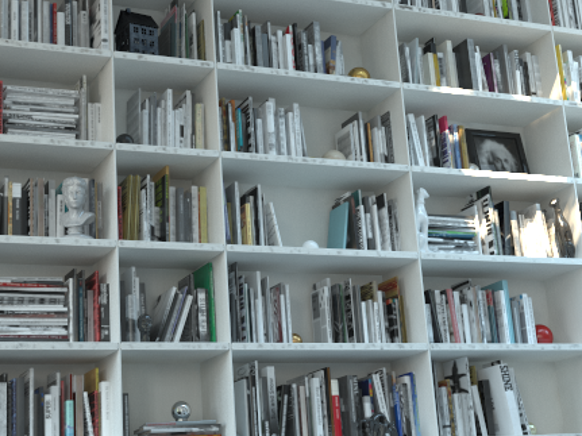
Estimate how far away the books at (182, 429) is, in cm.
432.9
